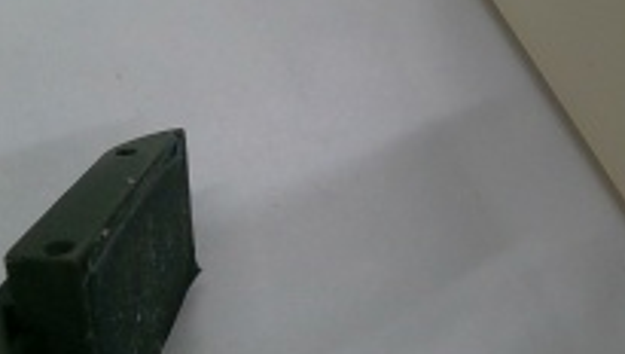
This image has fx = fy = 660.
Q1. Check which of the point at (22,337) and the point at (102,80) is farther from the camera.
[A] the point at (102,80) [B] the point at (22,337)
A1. A

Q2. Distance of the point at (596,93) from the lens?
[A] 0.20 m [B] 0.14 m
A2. B

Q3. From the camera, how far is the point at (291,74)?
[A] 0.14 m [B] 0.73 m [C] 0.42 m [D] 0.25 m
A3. A

